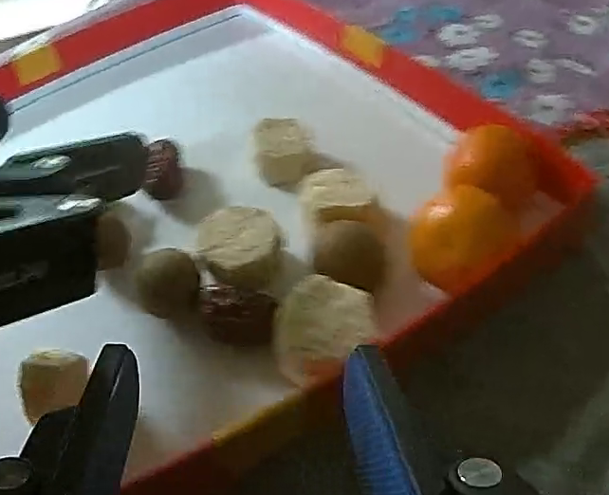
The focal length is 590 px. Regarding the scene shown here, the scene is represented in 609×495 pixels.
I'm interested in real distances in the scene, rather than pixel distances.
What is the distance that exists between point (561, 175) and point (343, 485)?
0.417 ft

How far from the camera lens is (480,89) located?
0.276 meters

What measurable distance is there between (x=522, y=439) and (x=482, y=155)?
92mm

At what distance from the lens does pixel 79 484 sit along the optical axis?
0.075 meters

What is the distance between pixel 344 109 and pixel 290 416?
0.162 meters

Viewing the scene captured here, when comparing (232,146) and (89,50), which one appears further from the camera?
(89,50)

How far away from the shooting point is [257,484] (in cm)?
15.2

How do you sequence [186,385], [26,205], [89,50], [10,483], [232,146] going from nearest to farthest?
[10,483], [26,205], [186,385], [232,146], [89,50]

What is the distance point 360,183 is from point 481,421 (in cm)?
9.0

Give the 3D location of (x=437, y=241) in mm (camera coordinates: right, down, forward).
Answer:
(41, -2, 175)

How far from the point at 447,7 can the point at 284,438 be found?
0.288m

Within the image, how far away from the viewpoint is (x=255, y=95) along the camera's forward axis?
27.8cm

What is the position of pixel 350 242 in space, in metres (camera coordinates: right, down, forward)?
(0.014, -0.001, 0.177)

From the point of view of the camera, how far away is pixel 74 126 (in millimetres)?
277

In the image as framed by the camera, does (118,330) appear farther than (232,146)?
No

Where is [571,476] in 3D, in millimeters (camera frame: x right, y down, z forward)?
(78, 65, 146)

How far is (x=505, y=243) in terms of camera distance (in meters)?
0.169

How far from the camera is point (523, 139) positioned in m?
0.194

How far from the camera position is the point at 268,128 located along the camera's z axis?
23.1cm

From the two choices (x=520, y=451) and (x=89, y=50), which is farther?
(x=89, y=50)

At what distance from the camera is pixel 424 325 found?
15.2 centimetres

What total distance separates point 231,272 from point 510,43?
223mm

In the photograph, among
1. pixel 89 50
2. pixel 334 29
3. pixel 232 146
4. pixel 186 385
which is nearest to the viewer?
pixel 186 385
